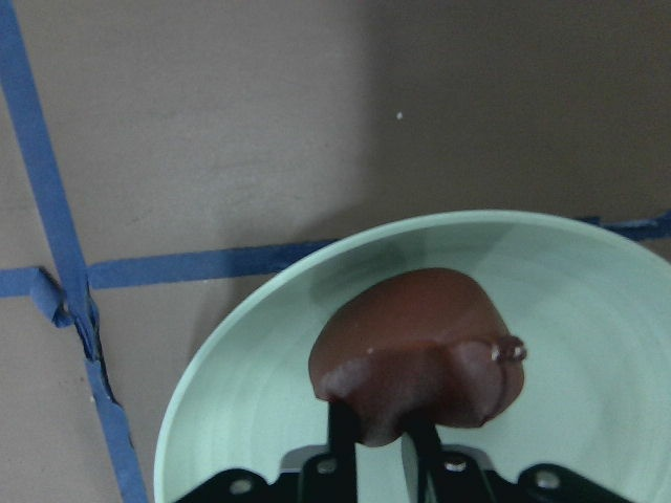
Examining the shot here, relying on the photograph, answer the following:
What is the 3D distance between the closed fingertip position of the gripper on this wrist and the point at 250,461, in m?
0.052

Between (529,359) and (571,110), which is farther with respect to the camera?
(529,359)

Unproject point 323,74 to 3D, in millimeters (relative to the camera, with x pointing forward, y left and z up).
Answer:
(145, 4, 53)

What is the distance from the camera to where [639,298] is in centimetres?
15.3

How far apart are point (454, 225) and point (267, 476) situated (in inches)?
4.64

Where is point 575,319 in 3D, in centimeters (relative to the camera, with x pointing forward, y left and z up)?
(16.5, -8.0, -2.2)

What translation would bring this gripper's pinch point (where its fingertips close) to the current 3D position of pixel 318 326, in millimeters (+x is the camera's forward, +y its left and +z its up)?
(1, 19, 33)

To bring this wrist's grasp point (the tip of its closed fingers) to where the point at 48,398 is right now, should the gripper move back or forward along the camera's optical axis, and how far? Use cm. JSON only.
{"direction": "forward", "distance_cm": 1.9}

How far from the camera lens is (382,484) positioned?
188 mm

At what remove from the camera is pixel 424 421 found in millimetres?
137

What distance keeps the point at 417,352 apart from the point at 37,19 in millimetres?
144

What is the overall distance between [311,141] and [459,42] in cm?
5.2

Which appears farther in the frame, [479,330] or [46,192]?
[46,192]

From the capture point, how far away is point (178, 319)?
16.9 centimetres

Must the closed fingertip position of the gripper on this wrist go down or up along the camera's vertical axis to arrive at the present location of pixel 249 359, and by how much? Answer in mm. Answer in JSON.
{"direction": "up", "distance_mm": 23}

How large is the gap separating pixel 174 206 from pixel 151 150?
0.019m

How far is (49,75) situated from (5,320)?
0.280 feet

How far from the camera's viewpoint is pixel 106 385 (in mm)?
177

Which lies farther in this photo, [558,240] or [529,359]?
[529,359]

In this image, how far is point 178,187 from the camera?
0.155m

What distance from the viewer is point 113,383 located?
0.178 metres

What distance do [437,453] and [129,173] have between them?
0.400 feet

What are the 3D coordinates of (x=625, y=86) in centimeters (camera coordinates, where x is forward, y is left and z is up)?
(14.8, -8.8, 5.1)

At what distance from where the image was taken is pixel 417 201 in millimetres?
158

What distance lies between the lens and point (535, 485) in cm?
10.5
